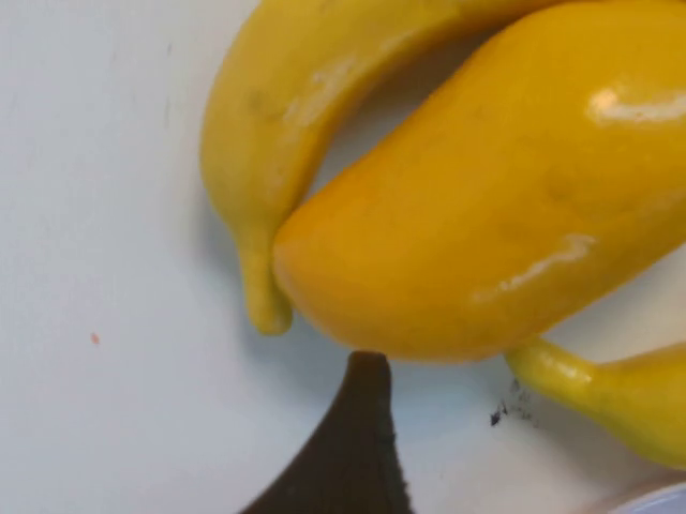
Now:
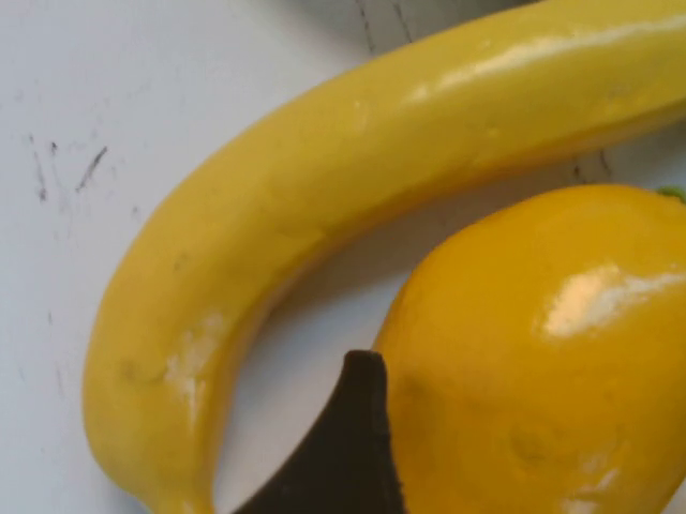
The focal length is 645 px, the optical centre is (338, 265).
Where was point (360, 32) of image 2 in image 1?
out of view
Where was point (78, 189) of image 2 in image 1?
out of view
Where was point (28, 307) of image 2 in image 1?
[139, 27]
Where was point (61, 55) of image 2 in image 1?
out of view
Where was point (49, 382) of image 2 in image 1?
[146, 103]
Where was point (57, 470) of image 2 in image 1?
[138, 184]
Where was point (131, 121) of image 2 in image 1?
out of view
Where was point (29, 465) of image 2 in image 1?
[113, 174]
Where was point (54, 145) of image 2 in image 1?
out of view
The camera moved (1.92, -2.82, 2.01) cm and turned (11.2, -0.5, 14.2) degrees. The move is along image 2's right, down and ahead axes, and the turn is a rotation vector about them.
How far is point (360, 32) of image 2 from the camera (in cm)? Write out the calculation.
Match in image 1: out of view, so can't triangulate
Depth by eye ~ 16.7 cm
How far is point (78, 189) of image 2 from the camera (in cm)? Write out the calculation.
Match in image 1: out of view, so can't triangulate
Depth by eye ~ 18.5 cm
